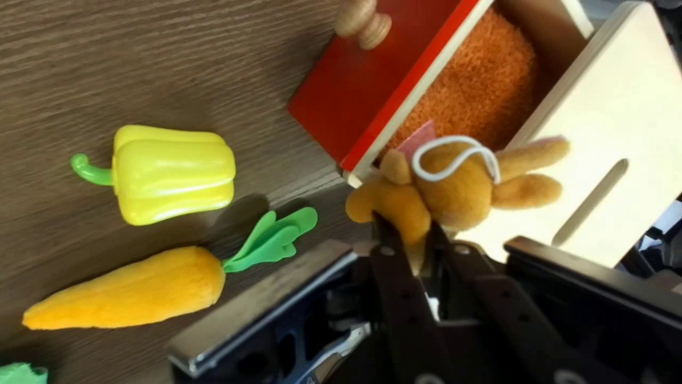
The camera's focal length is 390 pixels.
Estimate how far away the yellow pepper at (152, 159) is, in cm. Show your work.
Physical size ~ 4.9 cm
Edge pixels: (145, 126), (165, 219)
Size in pixels = sqrt((165 - 145)**2 + (219 - 126)**2) = 95 px
Depth = focal length * physical size / size in pixels = 390 * 4.9 / 95 = 20.1 cm
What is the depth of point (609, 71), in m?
0.18
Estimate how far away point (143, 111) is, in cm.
21.6
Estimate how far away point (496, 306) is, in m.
0.10
